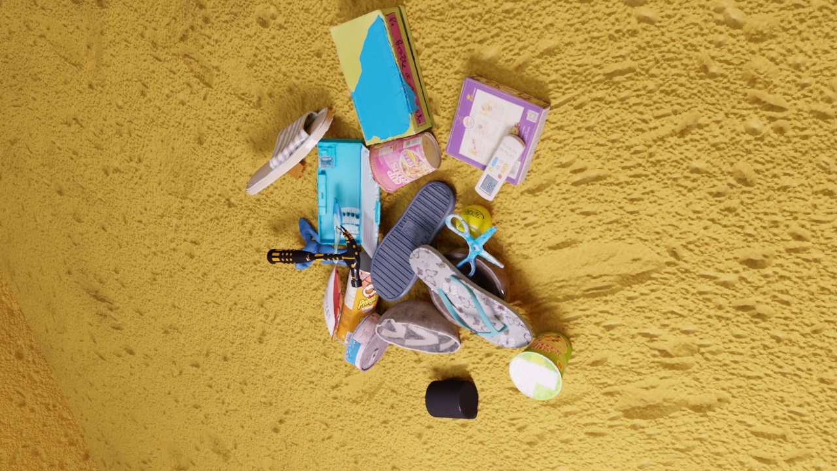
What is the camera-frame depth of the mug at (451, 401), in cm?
129.4
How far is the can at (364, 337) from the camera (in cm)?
131.0
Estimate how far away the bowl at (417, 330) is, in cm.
122.8
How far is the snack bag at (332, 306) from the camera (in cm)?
130.9
